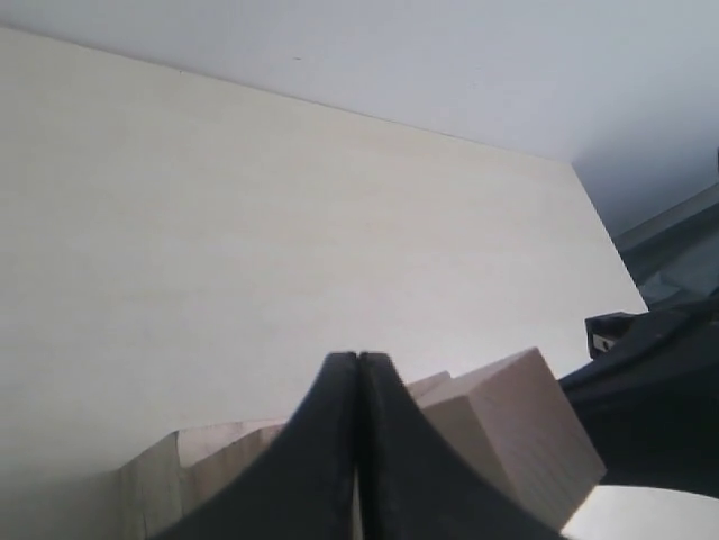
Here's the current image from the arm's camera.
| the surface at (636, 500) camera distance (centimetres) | 55.2 |
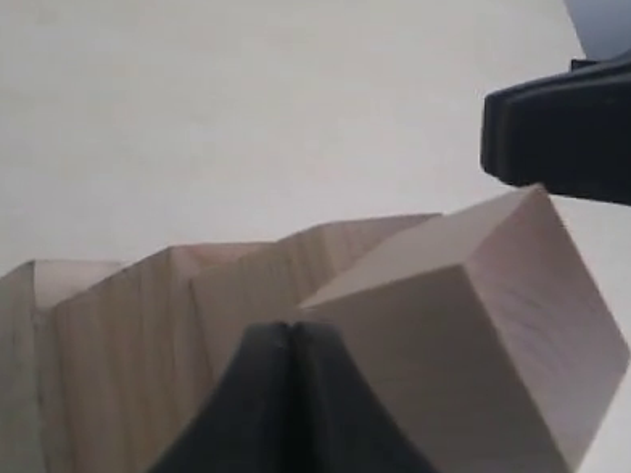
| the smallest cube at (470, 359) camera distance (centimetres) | 13.3 |
